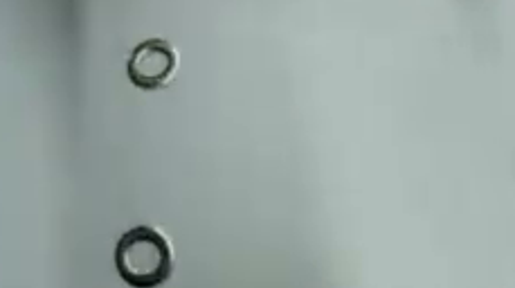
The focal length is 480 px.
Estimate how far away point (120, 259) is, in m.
0.144
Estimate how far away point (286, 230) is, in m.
0.147
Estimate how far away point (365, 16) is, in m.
0.165
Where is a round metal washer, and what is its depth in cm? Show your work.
Position in the image: (136, 239)
Endpoints: (143, 226), (143, 286)
Size in pixels = 286 - 226 = 60 px
Real size ≈ 1.9 cm
Depth = focal length × real size / size in pixels = 480 × 1.9 / 60 = 15.2 cm
